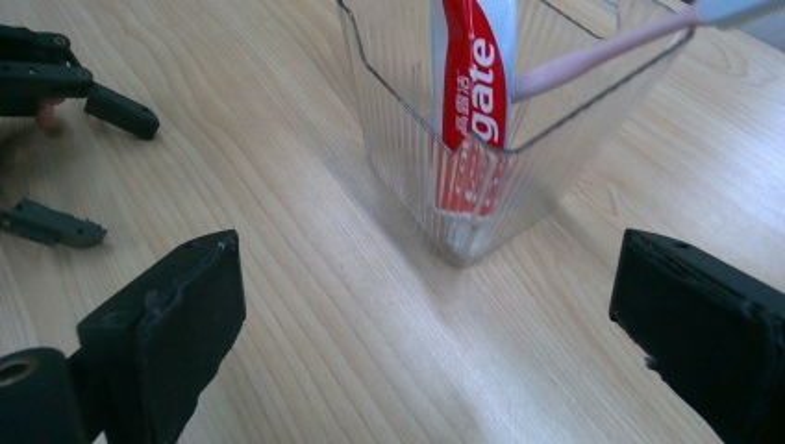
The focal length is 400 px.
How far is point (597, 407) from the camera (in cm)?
18.6
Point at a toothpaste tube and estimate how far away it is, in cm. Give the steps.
Pixel: (473, 23)
Edge pixels: (436, 108), (510, 108)
Size in pixels = 510 − 436 = 74 px
Actual size ≈ 3.3 cm
Depth = focal length × actual size ÷ size in pixels = 400 × 3.3 ÷ 74 = 17.8 cm
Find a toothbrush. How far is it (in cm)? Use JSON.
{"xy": [532, 84], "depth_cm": 18.5}
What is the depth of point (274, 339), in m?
0.204
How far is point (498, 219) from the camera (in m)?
0.180
